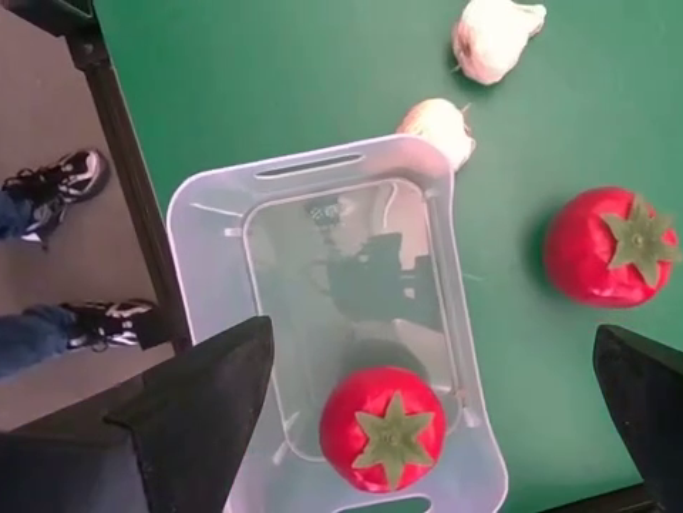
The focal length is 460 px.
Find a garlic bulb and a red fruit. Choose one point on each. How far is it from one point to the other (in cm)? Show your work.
Garlic bulb: pixel (433, 121), depth ≈ 26.2 cm
Red fruit: pixel (383, 415), depth ≈ 24.2 cm
Gap in the image plane ≈ 16.2 cm
Depth gap = 26.2 - 24.2 = 2.0 cm
Distance = √(gap in the image plane² + depth gap²) = √(16.2² + 2.0²) = 16.3 cm
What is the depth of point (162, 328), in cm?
31.5
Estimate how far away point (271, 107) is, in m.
0.301
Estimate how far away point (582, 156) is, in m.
0.298
